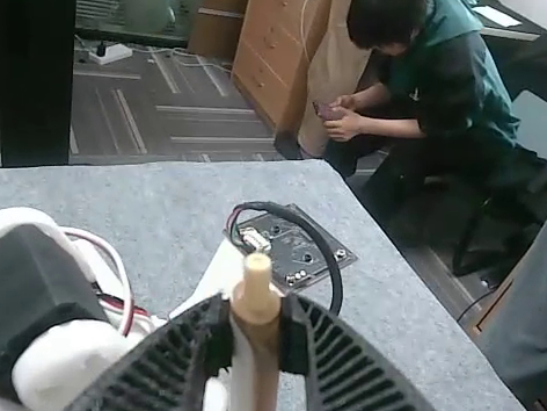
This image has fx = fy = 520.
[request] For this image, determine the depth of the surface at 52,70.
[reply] 1.246 meters
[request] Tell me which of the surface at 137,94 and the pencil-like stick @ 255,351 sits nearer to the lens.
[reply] the pencil-like stick @ 255,351
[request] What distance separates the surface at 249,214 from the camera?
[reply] 0.641 meters
